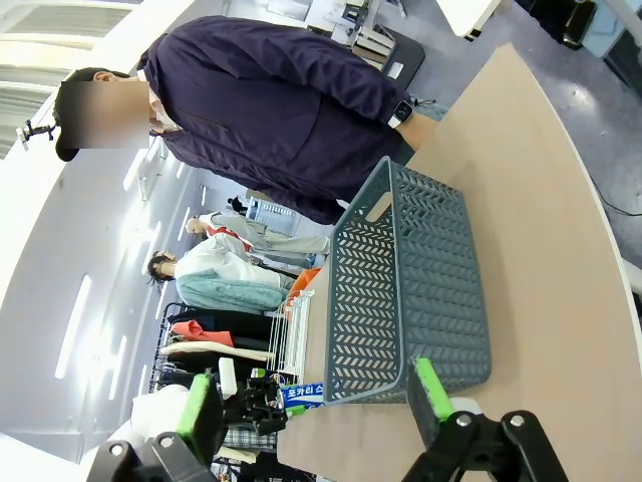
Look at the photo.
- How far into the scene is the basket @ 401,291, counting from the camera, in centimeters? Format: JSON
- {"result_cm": 37.5}
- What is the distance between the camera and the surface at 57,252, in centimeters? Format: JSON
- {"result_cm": 246.3}
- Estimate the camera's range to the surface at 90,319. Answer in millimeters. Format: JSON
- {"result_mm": 2987}
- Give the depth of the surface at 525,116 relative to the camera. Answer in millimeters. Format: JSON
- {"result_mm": 387}
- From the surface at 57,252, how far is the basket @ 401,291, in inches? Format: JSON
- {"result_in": 121.7}
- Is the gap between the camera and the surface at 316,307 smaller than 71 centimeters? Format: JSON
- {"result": false}
